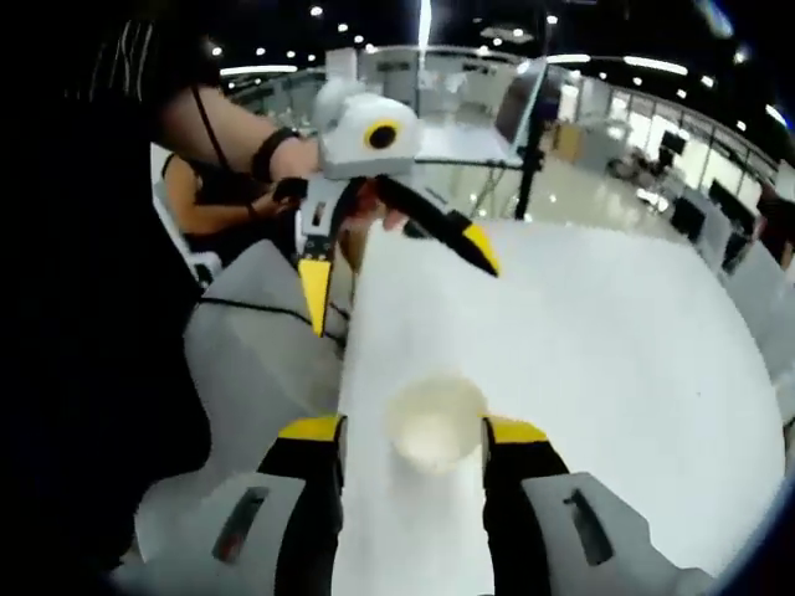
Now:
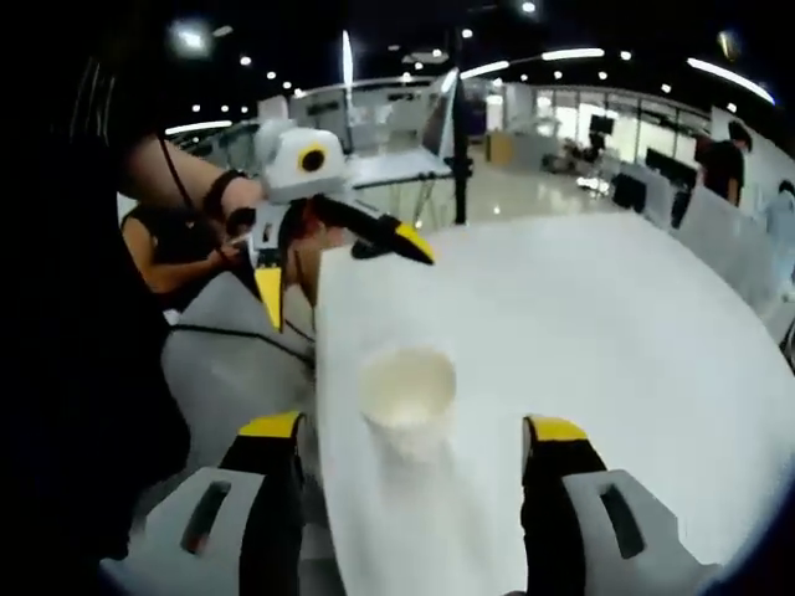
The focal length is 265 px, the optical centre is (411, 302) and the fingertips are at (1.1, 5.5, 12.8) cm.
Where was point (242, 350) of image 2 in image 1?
[273, 327]
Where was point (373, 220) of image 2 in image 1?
[440, 214]
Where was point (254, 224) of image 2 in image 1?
[304, 198]
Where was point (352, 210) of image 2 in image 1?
[419, 198]
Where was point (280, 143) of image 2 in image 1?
[344, 112]
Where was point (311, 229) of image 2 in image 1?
[365, 206]
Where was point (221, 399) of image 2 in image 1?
[245, 379]
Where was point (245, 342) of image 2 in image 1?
[276, 318]
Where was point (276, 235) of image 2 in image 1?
[328, 218]
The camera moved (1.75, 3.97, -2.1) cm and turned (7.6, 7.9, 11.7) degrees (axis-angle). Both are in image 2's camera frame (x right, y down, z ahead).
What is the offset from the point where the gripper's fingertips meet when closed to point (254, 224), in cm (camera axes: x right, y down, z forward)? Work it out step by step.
Same point in image 1: (304, 198)
Lens distortion: too large to triangulate
Depth by eye ≈ 21.2 cm
Right of the camera ≈ -15.0 cm
Down from the camera ≈ -7.5 cm
Offset = (right, down, depth) - fingertips = (-15.0, -7.5, 21.2) - (1.1, 5.5, 12.8) = (-16.1, -13.0, 8.4) cm
Would closing now pinch that exact spot? no
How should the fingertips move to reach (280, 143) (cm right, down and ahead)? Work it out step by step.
Same point in image 1: (344, 112)
Lens distortion: too large to triangulate
Depth by eye ≈ 17.9 cm
Right of the camera ≈ -11.5 cm
Down from the camera ≈ -14.0 cm
Offset = (right, down, depth) - fingertips = (-11.5, -14.0, 17.9) - (1.1, 5.5, 12.8) = (-12.6, -19.5, 5.1) cm
Would closing now pinch that exact spot? no
